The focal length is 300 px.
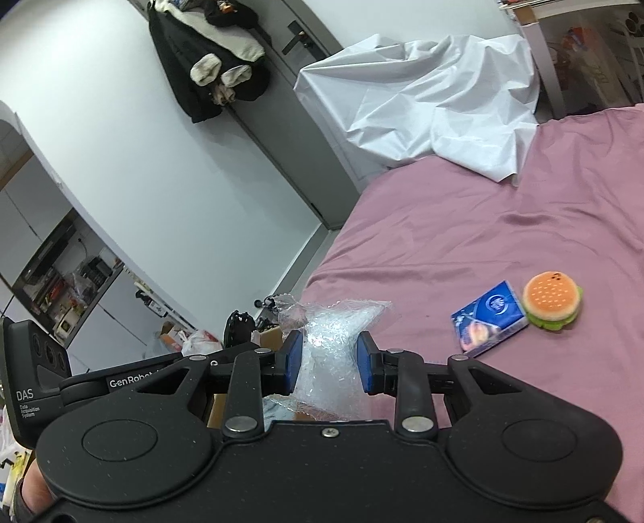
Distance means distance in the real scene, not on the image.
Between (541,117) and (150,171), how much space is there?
1.505 metres

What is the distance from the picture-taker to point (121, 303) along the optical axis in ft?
6.586

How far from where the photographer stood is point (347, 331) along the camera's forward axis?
0.137m

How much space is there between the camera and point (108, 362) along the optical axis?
6.160ft

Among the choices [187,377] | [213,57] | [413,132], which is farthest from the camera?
[213,57]

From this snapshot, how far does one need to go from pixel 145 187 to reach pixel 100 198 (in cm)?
23.1

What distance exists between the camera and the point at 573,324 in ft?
0.681

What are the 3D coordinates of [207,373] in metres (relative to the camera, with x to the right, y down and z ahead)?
(-0.038, 0.034, 0.085)

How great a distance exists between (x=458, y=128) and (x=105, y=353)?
268.8 centimetres

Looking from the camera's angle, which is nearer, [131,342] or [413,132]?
[413,132]

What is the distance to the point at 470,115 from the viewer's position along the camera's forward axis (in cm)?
59.8

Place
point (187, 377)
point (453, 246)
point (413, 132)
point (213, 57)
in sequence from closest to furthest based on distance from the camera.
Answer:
1. point (187, 377)
2. point (453, 246)
3. point (413, 132)
4. point (213, 57)

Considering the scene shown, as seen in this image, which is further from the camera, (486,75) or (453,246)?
(486,75)

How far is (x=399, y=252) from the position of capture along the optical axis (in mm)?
476

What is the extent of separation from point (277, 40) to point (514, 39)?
99.3 centimetres

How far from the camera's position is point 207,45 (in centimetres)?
95.0

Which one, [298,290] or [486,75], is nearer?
[486,75]

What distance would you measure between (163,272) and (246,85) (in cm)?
94.1

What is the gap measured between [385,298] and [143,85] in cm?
156.7

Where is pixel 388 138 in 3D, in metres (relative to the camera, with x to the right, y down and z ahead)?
(0.148, -0.319, 0.700)

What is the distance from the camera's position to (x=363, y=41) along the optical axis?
0.847 m

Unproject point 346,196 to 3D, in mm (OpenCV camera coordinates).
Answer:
(95, -378, 1628)

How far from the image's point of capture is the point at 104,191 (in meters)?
1.041
